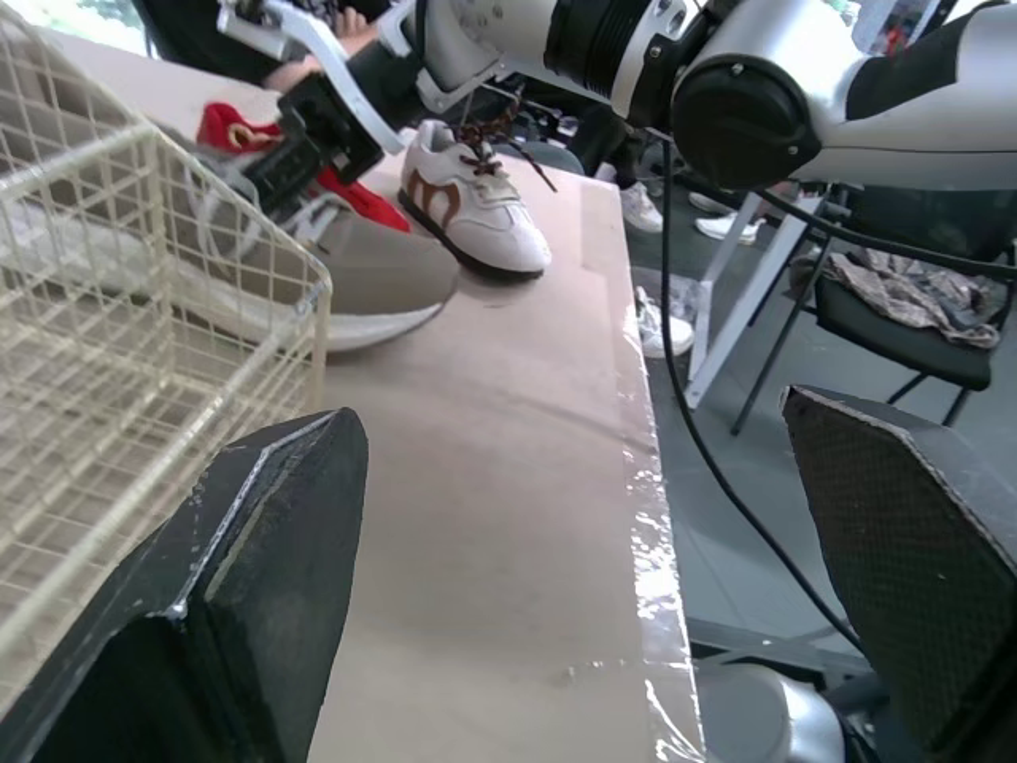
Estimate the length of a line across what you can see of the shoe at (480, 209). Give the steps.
Real size ≈ 13.8 cm
Endpoints: (412, 145), (545, 270)
Size in pixels = √((545 − 412)² + (270 − 145)²) = 183 px
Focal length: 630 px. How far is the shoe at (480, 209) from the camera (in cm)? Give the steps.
Distance from the camera = focal length × real size ÷ size in pixels = 630 × 13.8 ÷ 183 = 47.5 cm
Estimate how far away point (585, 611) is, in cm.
25.3
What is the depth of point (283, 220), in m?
0.32
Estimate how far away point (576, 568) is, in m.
0.27
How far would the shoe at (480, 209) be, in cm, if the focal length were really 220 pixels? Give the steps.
Distance from the camera = focal length × real size ÷ size in pixels = 220 × 13.8 ÷ 183 = 16.6 cm
